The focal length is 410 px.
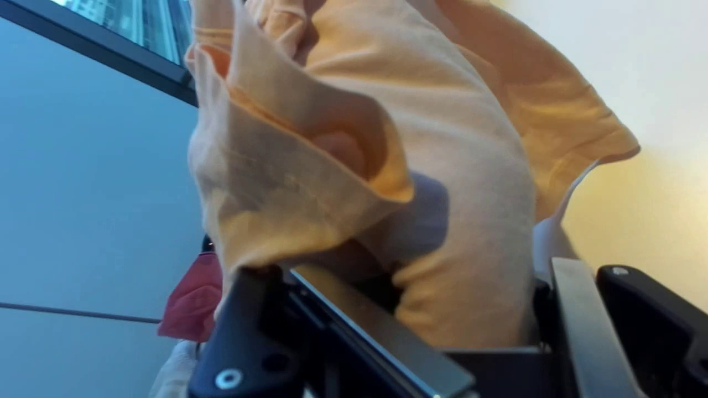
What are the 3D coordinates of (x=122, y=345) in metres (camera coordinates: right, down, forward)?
(-0.494, 0.307, 0.860)

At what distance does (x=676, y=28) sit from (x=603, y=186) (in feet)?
0.383

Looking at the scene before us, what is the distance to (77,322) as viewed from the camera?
0.834 m

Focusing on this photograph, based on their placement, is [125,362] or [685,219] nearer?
[685,219]

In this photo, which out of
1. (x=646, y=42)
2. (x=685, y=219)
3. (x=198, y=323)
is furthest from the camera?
(x=198, y=323)

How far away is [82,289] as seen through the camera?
2.890 feet

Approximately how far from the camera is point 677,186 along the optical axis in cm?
23.6

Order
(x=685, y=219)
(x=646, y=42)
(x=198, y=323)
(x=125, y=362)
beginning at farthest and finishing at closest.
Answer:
1. (x=125, y=362)
2. (x=198, y=323)
3. (x=646, y=42)
4. (x=685, y=219)

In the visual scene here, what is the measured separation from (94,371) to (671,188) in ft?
3.141

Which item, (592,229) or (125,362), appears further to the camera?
(125,362)

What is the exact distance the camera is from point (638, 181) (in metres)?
0.253

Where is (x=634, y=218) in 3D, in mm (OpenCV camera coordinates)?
(170, 11, 248)

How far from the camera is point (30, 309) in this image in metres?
0.794

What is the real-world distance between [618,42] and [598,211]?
0.423ft

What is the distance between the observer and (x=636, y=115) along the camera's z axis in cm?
26.5

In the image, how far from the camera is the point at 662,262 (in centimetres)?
23.1

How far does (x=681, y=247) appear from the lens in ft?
0.743

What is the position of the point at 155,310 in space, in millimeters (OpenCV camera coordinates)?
(-471, 259, 955)

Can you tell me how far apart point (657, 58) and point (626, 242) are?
0.127 metres

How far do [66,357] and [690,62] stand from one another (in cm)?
100.7

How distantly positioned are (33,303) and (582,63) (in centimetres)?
99.8

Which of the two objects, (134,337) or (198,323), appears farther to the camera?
(134,337)

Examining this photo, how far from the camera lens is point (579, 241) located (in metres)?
0.267
